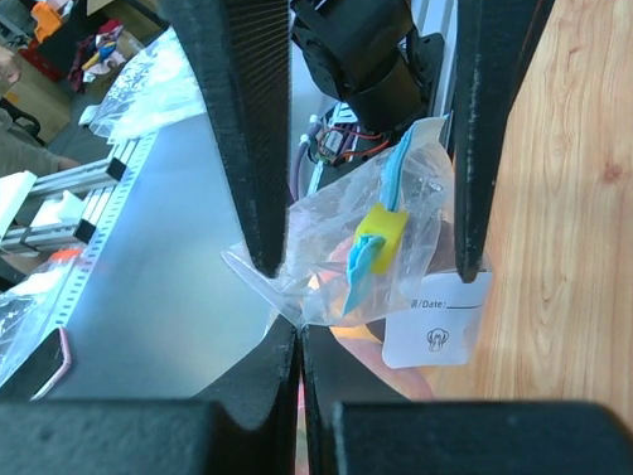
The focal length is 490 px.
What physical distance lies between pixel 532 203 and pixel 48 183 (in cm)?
81.3

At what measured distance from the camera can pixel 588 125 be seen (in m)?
0.363

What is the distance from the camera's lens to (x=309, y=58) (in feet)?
1.262

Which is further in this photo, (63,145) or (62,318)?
(63,145)

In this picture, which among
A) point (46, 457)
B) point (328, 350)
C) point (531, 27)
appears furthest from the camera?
point (328, 350)

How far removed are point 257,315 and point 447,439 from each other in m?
0.417

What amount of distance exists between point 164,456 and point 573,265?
33.4cm

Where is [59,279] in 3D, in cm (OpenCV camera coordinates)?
(-36.3, 5.9, 67.7)

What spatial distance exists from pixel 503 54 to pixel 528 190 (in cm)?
30.5

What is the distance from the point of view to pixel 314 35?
361 millimetres

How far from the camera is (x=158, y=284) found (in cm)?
55.5

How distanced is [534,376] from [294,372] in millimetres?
243

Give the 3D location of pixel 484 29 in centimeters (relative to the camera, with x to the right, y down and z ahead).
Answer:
(2.7, -3.4, 8.1)

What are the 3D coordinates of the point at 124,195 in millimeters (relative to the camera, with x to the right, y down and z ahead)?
(-284, -61, 716)

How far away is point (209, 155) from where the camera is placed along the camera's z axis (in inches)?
25.17

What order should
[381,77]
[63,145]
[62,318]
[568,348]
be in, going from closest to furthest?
[568,348] < [381,77] < [62,318] < [63,145]

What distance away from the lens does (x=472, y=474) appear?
0.099ft

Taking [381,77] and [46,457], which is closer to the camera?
[46,457]

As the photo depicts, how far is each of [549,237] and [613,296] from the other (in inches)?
2.28

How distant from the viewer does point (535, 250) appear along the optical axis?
33.5 centimetres

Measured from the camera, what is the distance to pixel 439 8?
0.534 meters

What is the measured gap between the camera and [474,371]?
314 millimetres

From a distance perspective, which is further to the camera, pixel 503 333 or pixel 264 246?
pixel 503 333
